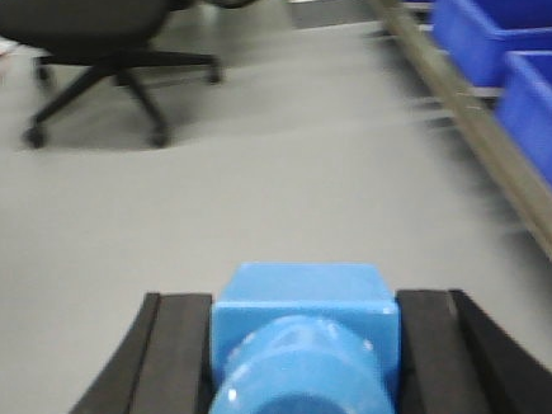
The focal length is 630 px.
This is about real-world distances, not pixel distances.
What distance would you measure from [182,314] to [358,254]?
4.812 ft

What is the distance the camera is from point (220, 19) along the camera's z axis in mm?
2460

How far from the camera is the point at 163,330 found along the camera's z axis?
0.346 feet

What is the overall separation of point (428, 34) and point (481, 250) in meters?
0.587

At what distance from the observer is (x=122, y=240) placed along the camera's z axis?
1617 millimetres

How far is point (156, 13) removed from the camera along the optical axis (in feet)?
5.524

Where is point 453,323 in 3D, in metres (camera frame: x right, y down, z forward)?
(0.030, 0.019, 0.107)

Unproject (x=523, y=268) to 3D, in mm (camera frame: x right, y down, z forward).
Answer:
(589, 147, 1507)

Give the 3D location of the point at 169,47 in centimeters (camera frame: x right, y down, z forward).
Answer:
(-39.0, -58.4, 231.0)

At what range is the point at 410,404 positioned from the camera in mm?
98

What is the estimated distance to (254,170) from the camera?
1793 mm

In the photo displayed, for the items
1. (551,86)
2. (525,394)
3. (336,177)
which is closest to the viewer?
(525,394)

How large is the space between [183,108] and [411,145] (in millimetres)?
731

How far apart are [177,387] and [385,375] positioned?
3.3 cm

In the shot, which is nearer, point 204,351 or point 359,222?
point 204,351

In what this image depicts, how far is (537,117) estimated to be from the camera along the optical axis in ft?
4.050

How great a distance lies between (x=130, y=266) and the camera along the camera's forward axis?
1558 mm

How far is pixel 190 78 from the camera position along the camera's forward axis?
2.155 metres

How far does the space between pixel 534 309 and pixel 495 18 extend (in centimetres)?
79.3

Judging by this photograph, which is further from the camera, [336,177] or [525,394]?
[336,177]

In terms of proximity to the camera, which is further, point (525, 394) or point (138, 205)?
point (138, 205)

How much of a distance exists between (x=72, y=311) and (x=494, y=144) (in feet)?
3.305

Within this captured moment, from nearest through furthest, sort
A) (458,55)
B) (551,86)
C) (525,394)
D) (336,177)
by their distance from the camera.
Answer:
(525,394) < (551,86) < (458,55) < (336,177)
